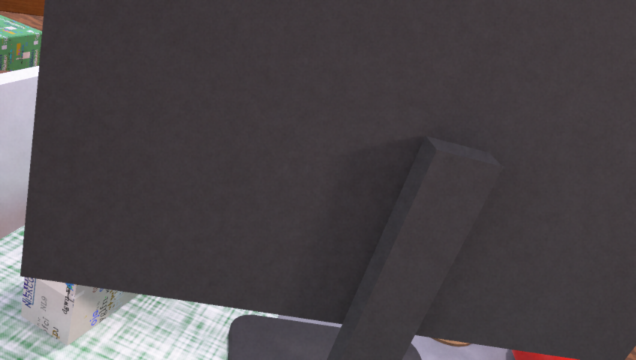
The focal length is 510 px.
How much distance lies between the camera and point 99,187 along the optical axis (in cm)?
36.4

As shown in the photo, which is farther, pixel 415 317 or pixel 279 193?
pixel 415 317

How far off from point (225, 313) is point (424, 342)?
0.243m

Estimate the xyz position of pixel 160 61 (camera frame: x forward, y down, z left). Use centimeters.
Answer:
(32.9, -7.7, 10.2)

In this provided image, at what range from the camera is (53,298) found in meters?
0.444

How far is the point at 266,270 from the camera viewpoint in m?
0.419

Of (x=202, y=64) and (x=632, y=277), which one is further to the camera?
(x=632, y=277)

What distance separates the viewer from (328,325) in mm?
574

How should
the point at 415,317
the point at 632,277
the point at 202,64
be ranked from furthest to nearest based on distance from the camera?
the point at 632,277
the point at 415,317
the point at 202,64

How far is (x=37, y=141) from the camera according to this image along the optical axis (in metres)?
0.342

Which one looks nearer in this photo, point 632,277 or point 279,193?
point 279,193

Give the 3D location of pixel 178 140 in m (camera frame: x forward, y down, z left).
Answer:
(0.356, -0.027, 0.098)

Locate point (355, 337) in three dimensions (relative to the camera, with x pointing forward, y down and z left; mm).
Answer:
(431, 133, -31)

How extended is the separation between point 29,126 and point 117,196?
28.4 cm

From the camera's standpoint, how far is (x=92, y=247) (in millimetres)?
386

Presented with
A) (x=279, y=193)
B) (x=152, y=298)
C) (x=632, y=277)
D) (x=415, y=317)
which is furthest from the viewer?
(x=152, y=298)

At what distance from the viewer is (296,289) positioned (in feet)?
1.418

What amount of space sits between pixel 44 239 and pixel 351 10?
0.276m

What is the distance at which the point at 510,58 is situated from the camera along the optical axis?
362mm

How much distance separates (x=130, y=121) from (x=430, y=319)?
311 mm

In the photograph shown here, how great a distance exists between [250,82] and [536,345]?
0.386 meters

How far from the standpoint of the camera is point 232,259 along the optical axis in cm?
40.9

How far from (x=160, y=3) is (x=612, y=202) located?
39.1cm
